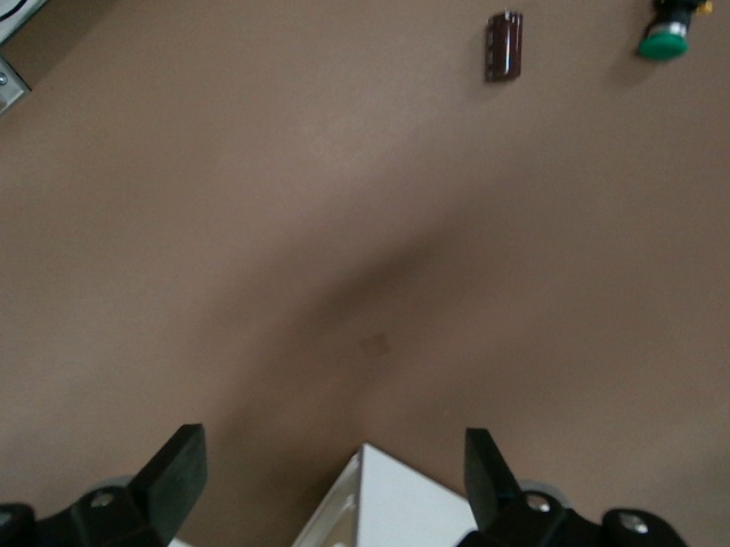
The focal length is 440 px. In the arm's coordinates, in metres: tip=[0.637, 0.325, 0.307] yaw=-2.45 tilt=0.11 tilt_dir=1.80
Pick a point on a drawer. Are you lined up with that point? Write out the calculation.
Drawer: at (381, 501)
Where the gripper would land: (368, 270)
Gap right in the image ≈ 0.014 m
Gap up in the image ≈ -0.218 m
Image right, in the arm's axes = (cos(yaw), sin(yaw)) = (cos(-2.45), sin(-2.45)) = (-0.770, -0.638)
Image up, in the arm's axes = (-sin(yaw), cos(yaw)) = (0.638, -0.770)
Move = gap right * image right + gap up * image up = 0.014 * (-0.770, -0.638) + (-0.218) * (0.638, -0.770) = (-0.150, 0.159) m
New position = tip + move = (0.637, 0.325) + (-0.150, 0.159) = (0.487, 0.484) m
Distance to move = sqrt((-0.150)^2 + 0.159^2) = 0.219 m
Lined up (within 0.02 m)? 0.219 >= 0.02, so no
